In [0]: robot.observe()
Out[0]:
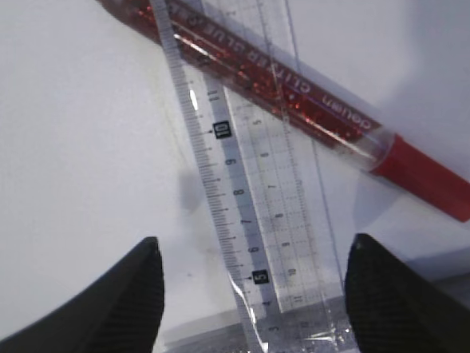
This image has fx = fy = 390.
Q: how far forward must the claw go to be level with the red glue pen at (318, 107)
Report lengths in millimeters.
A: 9
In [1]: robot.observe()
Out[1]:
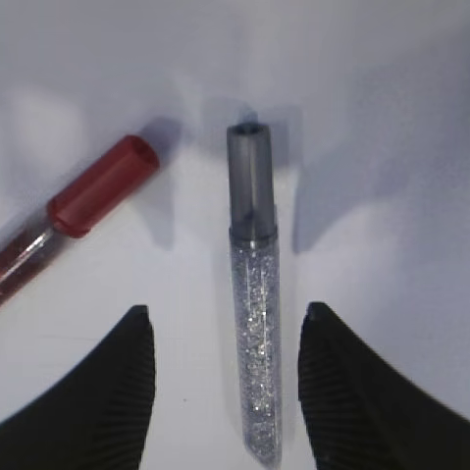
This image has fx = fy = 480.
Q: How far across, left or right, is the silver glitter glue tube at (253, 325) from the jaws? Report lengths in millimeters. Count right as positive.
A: +9
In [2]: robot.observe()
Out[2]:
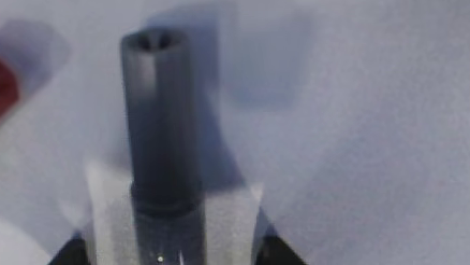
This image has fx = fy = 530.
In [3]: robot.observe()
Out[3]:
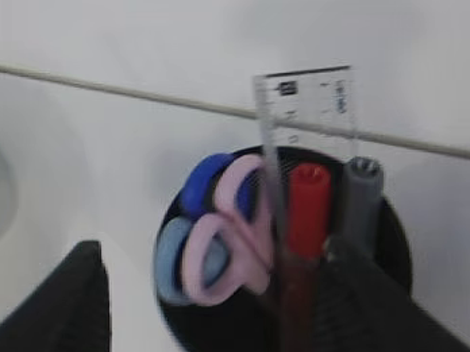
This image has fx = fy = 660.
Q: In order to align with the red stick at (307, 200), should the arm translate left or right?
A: right
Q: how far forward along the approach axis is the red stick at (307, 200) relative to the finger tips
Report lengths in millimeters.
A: 76
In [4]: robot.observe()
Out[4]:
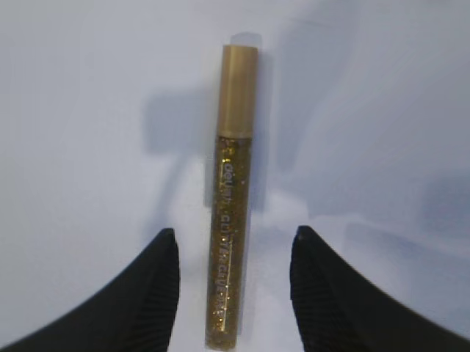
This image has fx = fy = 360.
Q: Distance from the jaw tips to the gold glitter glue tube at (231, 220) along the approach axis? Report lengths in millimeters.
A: 16
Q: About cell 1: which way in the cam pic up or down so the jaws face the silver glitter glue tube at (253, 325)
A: down
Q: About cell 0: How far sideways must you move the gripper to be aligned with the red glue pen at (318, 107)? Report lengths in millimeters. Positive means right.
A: +19
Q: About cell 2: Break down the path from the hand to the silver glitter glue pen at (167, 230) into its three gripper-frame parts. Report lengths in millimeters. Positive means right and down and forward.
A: (-1, -17, -16)
